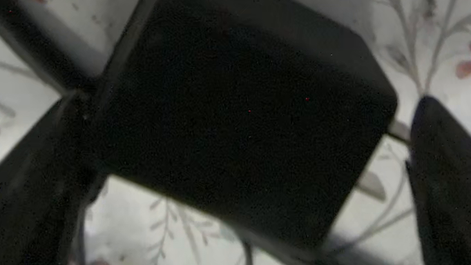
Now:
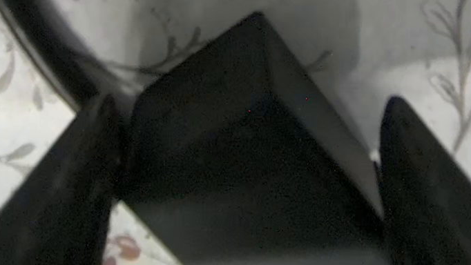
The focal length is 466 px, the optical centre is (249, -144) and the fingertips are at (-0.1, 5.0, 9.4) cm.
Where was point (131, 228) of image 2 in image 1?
[105, 251]
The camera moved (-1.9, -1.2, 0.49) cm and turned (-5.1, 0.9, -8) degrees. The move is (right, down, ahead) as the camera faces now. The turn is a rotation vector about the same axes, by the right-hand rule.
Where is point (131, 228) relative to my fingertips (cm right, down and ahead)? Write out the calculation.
Same point in image 1: (105, 251)
Lens distortion: small
Without the rotation = (105, 251) rotated by (5.1, -0.9, 8) degrees = (59, 164)
Parallax in x = 59 − 131 = -72 px
Pixels from centre = 59 − 249 = -190 px
Depth = (focal length × move right − pixels from centre × move ahead) / parallax = (466 × (-1.9) − (-190) × 0.49) / (-72) = (-885.4 − (-93.1)) / (-72) = -792.3 / (-72) = 11.0 cm
Right of the camera ≈ -2.8 cm
Down from the camera ≈ 8.2 cm
Offset = (right, down, depth) − fingertips = (-2.8, 8.2, 11.0) − (-0.1, 5.0, 9.4) = (-2.7, 3.2, 1.6) cm
Is that point where the fingertips would close? no
